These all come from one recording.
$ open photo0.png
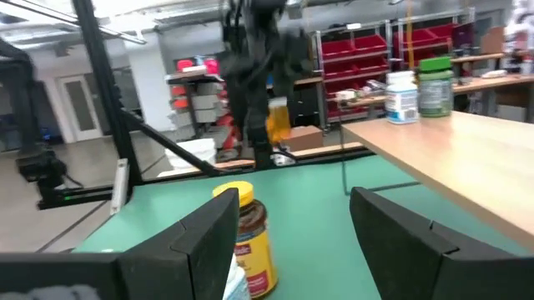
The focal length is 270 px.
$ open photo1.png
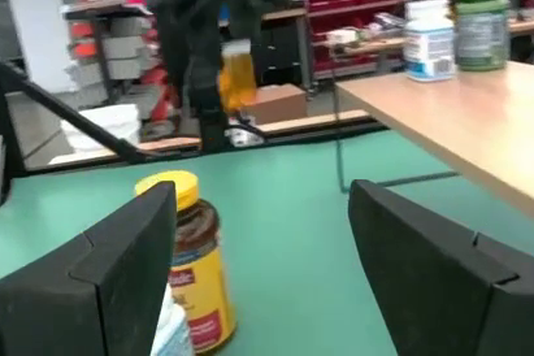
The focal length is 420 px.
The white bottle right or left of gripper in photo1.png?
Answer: right
